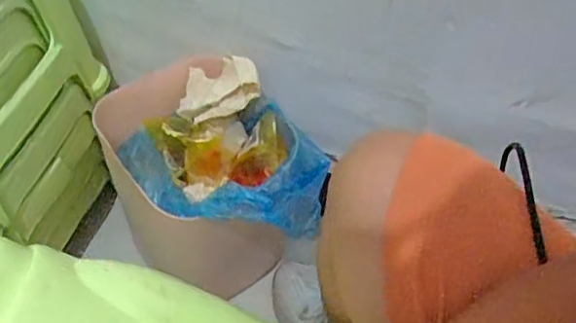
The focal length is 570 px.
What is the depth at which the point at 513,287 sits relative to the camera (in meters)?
0.35

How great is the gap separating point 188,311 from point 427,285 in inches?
7.08

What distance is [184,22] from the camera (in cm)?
75.2

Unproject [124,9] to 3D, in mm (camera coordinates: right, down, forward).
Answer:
(-218, -203, 759)

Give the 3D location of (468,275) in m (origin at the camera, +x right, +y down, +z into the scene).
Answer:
(0.114, 0.072, 0.360)

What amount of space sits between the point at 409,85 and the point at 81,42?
0.42m

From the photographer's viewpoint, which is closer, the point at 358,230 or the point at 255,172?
the point at 358,230

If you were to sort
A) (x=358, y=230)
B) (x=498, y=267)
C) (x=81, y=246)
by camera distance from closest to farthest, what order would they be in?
1. (x=498, y=267)
2. (x=358, y=230)
3. (x=81, y=246)

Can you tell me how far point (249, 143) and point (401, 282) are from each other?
355mm

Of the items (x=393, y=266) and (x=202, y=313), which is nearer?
(x=393, y=266)

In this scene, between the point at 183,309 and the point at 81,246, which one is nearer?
the point at 183,309

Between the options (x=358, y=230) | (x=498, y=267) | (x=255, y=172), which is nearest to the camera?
(x=498, y=267)

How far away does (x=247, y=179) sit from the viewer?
713mm

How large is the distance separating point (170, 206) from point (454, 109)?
38.3 cm

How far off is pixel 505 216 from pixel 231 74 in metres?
0.40

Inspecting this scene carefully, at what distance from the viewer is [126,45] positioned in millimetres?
815

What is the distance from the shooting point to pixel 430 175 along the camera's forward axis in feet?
1.31

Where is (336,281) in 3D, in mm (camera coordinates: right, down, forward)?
(38, 95, 452)

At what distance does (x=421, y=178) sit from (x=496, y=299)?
92mm

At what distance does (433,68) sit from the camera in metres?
0.67

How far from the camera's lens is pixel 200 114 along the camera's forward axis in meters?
0.73

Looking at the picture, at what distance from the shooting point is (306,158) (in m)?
0.69

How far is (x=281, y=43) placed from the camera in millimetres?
716
